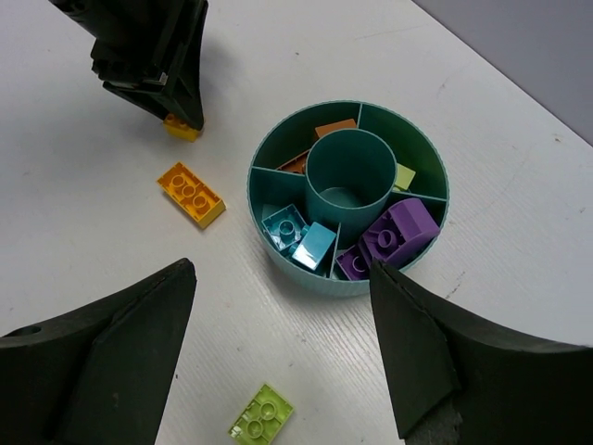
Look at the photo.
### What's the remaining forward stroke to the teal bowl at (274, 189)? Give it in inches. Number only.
5

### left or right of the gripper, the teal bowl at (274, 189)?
left

